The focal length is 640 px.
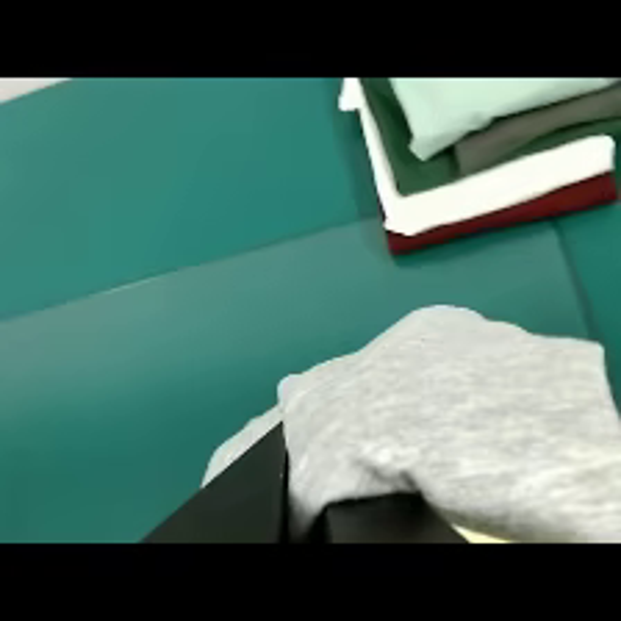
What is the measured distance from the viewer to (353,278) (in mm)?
527

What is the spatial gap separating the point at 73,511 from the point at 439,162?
1.301 feet

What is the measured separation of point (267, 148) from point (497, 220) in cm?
22.4

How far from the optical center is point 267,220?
56.3 cm

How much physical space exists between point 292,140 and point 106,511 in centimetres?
36.5

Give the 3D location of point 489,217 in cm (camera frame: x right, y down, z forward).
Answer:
(16.5, -9.6, 47.9)

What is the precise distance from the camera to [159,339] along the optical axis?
557mm

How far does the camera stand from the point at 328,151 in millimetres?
570

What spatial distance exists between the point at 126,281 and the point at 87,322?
5.2 centimetres

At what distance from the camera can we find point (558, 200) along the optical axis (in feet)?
1.539

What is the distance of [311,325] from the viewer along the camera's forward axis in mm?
522

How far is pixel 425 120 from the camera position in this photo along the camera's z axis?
0.440 meters

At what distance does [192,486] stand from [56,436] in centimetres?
13.8

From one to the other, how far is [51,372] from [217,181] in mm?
233

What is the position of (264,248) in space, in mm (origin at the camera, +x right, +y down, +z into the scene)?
(-4, -86, 560)

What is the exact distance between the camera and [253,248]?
0.562 m

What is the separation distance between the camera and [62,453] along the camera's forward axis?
542 millimetres

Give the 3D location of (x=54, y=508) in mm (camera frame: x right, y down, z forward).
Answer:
(-177, 135, 524)
